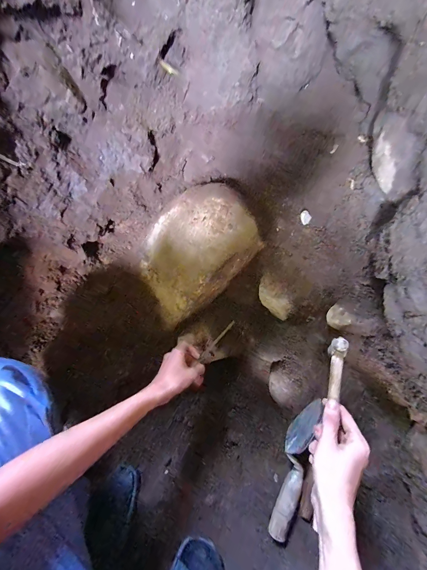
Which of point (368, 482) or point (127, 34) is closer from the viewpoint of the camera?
point (127, 34)

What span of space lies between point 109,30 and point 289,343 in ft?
2.281

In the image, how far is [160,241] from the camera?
23.70 inches

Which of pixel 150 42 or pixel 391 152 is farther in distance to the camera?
pixel 150 42

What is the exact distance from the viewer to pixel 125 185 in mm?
557

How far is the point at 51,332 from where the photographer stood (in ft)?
1.945

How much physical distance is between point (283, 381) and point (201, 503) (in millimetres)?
312

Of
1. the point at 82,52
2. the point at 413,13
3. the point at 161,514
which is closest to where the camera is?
the point at 413,13

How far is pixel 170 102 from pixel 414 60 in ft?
1.288

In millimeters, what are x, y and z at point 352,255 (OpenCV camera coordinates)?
(279, -60, 527)

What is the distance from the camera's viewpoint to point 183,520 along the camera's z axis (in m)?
0.548

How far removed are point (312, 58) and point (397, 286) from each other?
0.414 m

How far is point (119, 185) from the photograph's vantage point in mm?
554

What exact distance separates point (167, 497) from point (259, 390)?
12.08 inches

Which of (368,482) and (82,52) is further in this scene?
(368,482)

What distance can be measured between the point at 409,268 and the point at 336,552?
14.03 inches

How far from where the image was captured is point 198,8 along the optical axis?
1.389 ft

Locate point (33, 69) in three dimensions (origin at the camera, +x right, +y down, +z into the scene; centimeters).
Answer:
(-27.2, -32.4, 39.6)

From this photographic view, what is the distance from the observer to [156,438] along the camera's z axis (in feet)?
2.051

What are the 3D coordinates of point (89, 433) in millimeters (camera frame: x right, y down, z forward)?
(-167, 200, 354)

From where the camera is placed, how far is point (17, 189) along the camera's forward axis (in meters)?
0.459

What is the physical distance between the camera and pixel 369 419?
1.745 feet

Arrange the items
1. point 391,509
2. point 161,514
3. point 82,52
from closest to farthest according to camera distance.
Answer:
point 82,52
point 391,509
point 161,514
